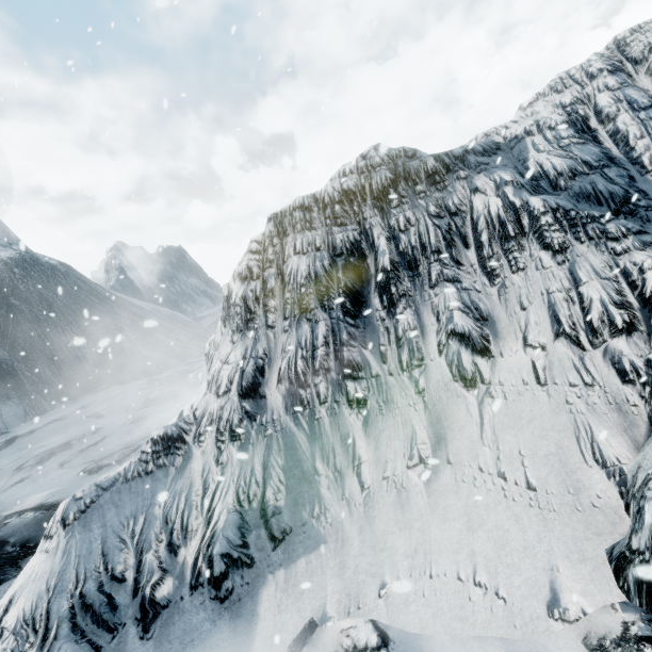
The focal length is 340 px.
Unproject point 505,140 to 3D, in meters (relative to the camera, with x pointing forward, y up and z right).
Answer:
(7.41, 4.07, 3.92)

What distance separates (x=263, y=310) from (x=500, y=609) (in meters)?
5.03

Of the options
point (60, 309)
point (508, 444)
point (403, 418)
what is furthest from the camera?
point (60, 309)

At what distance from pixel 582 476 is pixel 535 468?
0.39 m

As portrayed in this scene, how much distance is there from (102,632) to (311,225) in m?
6.34

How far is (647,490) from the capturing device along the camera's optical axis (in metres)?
2.88

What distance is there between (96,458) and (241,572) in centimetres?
804

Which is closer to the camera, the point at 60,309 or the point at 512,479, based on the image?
the point at 512,479

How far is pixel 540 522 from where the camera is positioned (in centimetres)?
323

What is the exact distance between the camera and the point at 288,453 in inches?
189

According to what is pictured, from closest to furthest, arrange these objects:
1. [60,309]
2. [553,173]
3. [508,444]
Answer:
[508,444]
[553,173]
[60,309]

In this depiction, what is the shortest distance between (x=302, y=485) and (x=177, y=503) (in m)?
1.71

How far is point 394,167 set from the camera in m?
6.73

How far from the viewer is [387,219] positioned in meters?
6.23

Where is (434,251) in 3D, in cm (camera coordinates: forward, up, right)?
(560, 122, 178)

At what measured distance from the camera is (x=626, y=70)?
675 cm

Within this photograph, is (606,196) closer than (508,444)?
No

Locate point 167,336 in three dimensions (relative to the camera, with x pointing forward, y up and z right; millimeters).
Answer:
(26945, -778, -12505)

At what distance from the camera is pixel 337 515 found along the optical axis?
13.4ft

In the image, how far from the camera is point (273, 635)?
3284 millimetres

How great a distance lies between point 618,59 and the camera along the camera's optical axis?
698cm

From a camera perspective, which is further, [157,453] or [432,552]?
[157,453]

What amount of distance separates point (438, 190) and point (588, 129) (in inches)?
125
